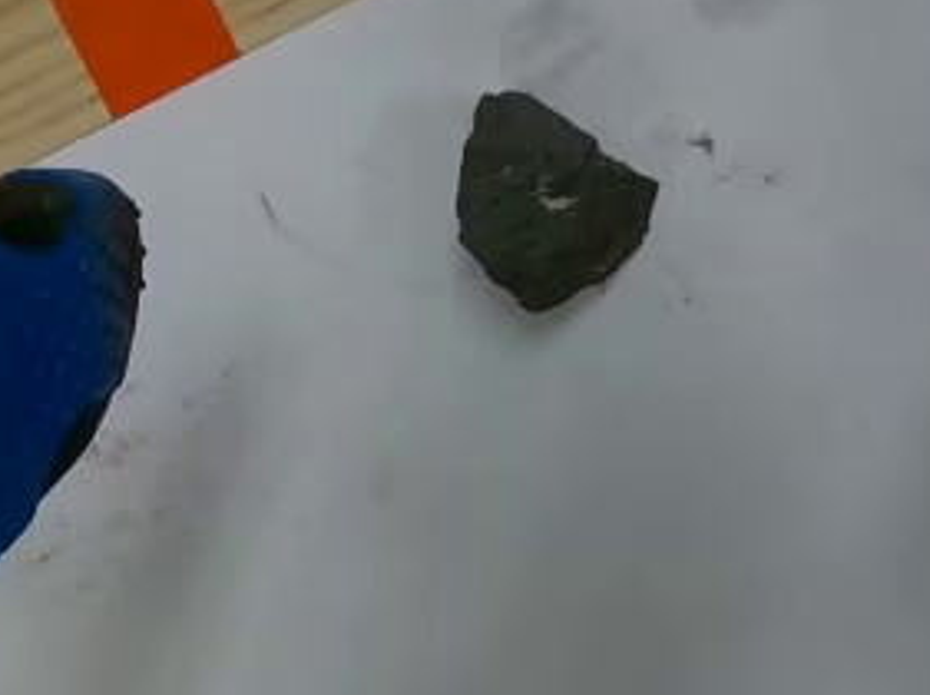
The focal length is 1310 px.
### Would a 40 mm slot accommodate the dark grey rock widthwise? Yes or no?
Yes

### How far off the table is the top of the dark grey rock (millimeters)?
18

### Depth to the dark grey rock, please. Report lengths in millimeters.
162

